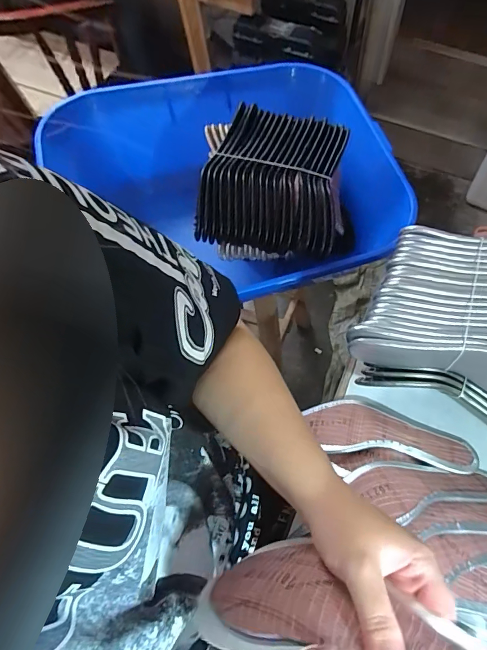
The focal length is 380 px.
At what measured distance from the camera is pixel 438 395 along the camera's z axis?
466 millimetres

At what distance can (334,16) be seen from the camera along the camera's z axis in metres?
1.252

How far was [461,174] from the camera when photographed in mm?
1628

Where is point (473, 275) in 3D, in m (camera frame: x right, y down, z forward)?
(0.265, -0.054, 0.399)

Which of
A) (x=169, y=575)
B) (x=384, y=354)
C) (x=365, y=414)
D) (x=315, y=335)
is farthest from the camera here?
(x=315, y=335)

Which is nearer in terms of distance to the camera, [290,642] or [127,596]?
[290,642]

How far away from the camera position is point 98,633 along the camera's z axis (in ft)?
0.797

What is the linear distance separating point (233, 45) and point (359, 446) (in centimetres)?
133.2

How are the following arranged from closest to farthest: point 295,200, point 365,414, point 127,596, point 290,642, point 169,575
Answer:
1. point 290,642
2. point 127,596
3. point 169,575
4. point 365,414
5. point 295,200

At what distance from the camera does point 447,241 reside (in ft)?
1.372

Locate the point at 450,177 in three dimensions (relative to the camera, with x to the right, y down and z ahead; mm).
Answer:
(959, -660, 1651)

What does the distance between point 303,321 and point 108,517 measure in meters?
1.189

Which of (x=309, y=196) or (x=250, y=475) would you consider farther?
(x=309, y=196)

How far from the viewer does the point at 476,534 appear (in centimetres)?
33.6

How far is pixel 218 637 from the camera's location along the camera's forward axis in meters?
0.247

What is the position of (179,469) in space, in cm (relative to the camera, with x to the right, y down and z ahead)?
(-5.2, 13.5, 35.6)

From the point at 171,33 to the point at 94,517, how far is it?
5.176ft

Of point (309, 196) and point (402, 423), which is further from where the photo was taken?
point (309, 196)

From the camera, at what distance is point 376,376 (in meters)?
0.435

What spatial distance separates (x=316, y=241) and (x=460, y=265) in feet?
0.747

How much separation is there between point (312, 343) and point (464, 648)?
46.62 inches

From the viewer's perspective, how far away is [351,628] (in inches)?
8.30

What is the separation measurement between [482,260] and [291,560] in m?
0.368
